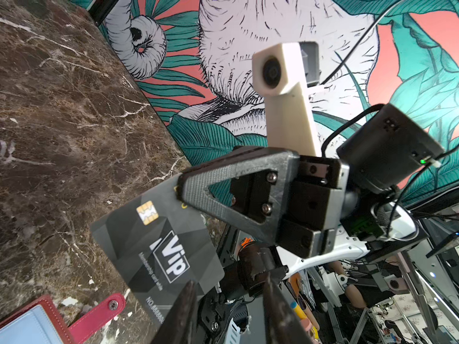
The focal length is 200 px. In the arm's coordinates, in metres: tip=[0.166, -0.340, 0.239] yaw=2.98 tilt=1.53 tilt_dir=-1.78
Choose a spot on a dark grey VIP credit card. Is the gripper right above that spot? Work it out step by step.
Dark grey VIP credit card: pixel (157, 246)
Spot straight below the gripper: below the image
Gap right in the image ≈ -0.023 m
Gap up in the image ≈ 0.027 m
Image right, in the arm's axes = (cos(yaw), sin(yaw)) = (cos(2.98), sin(2.98)) = (-0.987, 0.161)
Image up, in the arm's axes = (-sin(yaw), cos(yaw)) = (-0.161, -0.987)
Move = gap right · image right + gap up · image up = -0.023 · (-0.987, 0.161) + 0.027 · (-0.161, -0.987) = (0.018, -0.030) m
Target = tip + move = (0.166, -0.340) + (0.018, -0.030) = (0.184, -0.370) m
Length of the move = √(0.018² + (-0.030)²) = 0.035 m
Lined up (within 0.02 m)? 0.035 ≥ 0.02, so no
